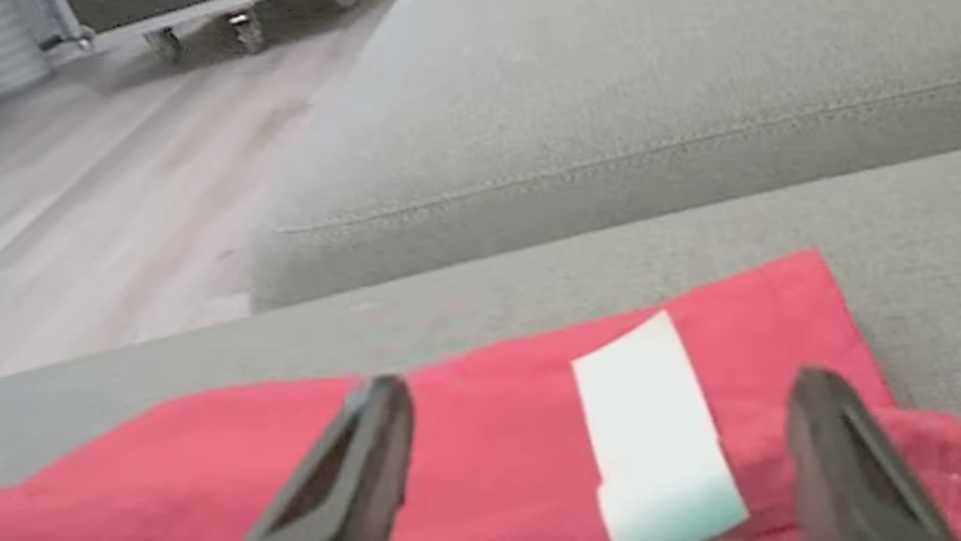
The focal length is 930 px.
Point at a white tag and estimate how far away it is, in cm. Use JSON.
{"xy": [666, 496], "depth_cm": 17.4}
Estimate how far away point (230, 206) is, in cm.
160.3
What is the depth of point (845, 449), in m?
0.09
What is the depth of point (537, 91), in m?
0.57
